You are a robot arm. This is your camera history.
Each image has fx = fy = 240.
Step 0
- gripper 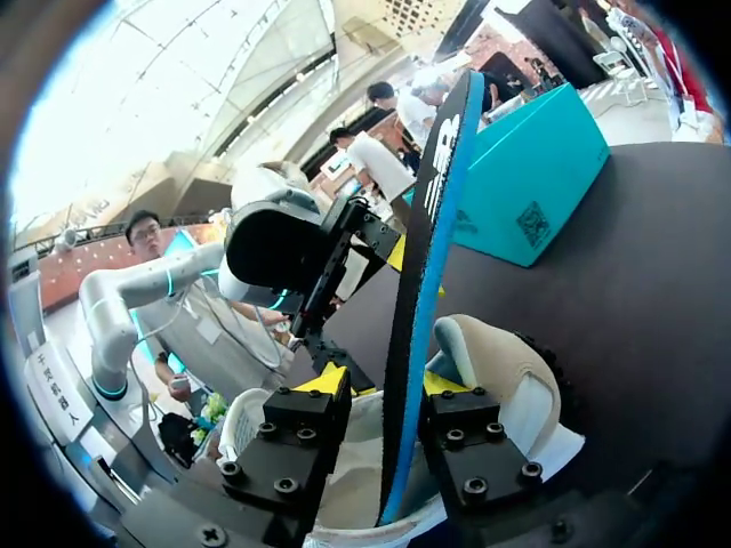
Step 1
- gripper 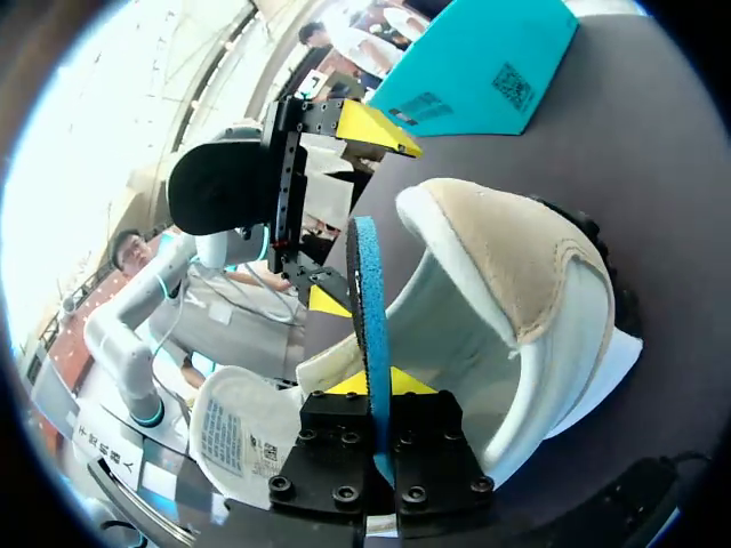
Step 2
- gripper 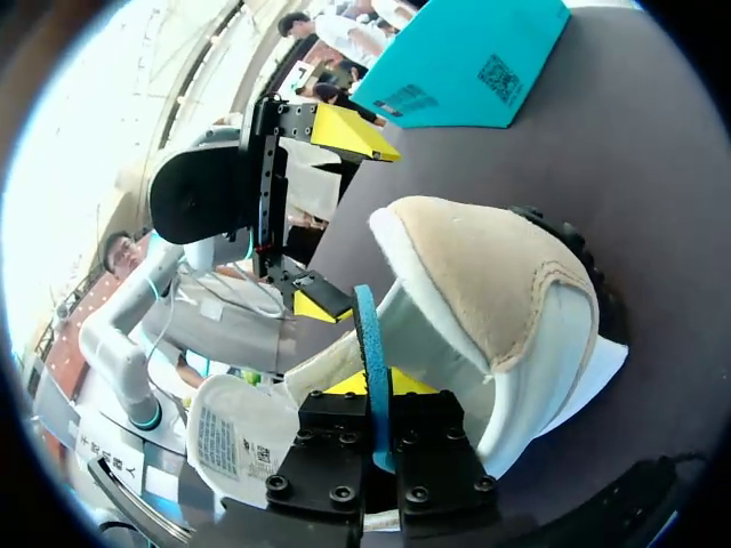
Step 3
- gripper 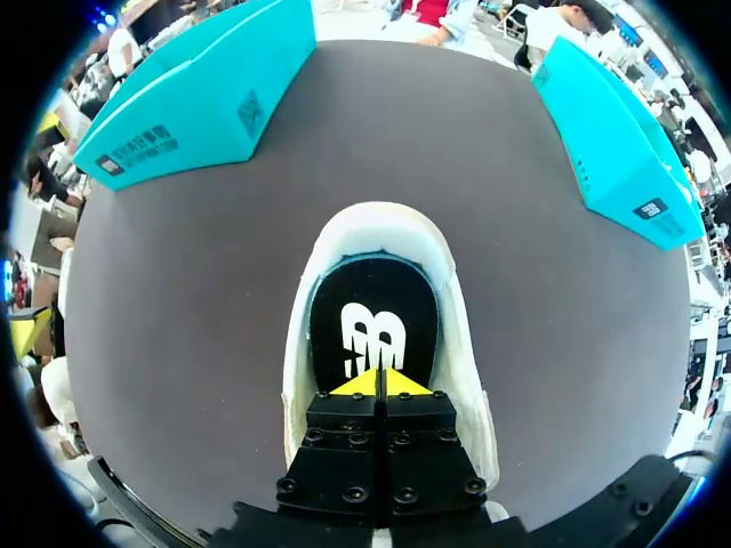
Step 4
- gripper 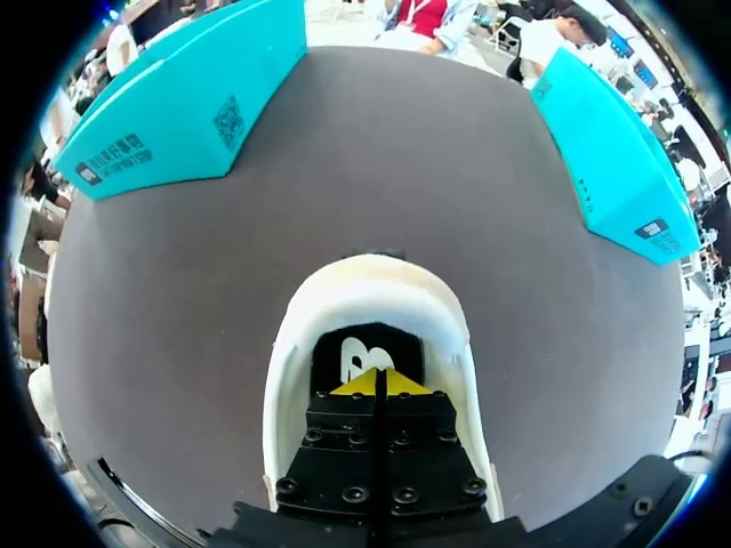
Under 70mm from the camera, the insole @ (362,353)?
No
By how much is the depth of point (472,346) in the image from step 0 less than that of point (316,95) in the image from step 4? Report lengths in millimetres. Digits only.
129
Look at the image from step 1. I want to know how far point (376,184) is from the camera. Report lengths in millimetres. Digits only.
640
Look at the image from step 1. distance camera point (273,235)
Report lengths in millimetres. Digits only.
170
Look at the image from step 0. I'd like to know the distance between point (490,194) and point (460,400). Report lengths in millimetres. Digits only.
222
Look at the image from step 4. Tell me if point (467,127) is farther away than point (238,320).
Yes
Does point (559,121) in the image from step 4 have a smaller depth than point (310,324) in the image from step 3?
No
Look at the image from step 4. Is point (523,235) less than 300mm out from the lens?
Yes
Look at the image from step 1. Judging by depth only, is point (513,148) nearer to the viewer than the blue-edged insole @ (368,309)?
No
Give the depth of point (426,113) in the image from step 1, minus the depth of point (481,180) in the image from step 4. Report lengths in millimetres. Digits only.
84
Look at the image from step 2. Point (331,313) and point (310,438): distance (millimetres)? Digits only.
78
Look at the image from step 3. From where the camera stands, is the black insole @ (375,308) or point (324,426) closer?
point (324,426)
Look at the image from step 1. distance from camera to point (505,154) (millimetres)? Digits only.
204
